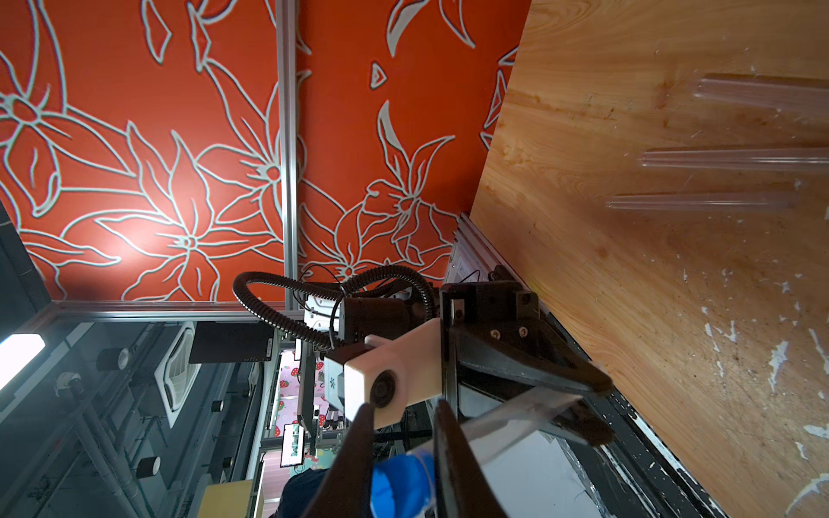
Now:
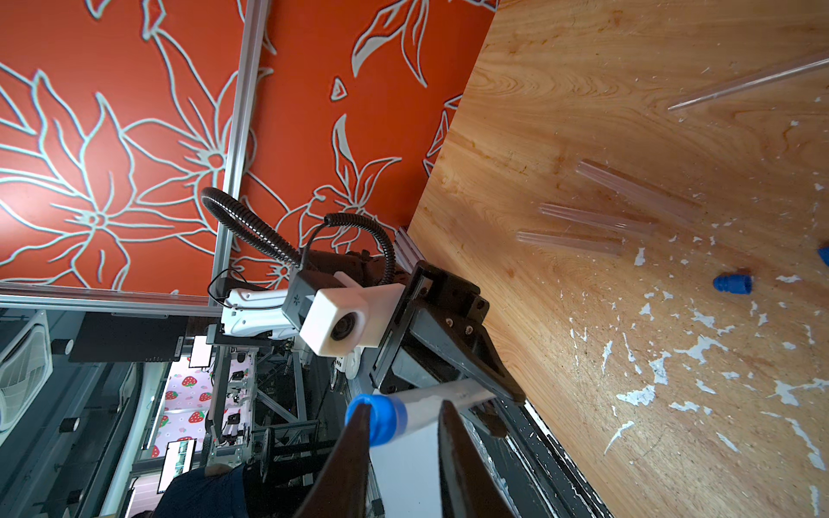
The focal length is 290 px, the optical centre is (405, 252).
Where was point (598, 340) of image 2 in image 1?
[758, 341]
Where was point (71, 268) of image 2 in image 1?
[179, 285]
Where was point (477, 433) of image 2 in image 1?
[571, 449]
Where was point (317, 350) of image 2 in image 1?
moved
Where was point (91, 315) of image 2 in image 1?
[200, 324]
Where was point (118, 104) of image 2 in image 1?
[188, 137]
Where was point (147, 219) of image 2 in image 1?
[227, 236]
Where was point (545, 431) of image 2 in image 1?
[675, 464]
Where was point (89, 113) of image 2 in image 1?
[169, 150]
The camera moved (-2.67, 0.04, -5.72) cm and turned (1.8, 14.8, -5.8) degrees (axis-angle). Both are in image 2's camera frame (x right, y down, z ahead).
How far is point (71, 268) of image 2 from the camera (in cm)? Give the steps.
Same point in image 1: (179, 285)
Lens distortion: small
Without the rotation = (179, 285) rotated by (-1.8, -14.8, 5.8) degrees = (19, 271)
Parallax in x = 19 - 71 = -52 px
Pixels from centre = 19 - 405 = -386 px
Depth = (focal length * move right - pixels from centre * move ahead) / parallax = (290 * (-2.67) - (-386) * (-5.72)) / (-52) = (-774.3 - 2207.92) / (-52) = -2982.22 / (-52) = 57.4 cm
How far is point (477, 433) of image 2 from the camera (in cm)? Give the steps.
Same point in image 1: (571, 449)
Lens distortion: small, but non-square pixels can throw off triangulation
Depth by eye ≈ 48.1 cm
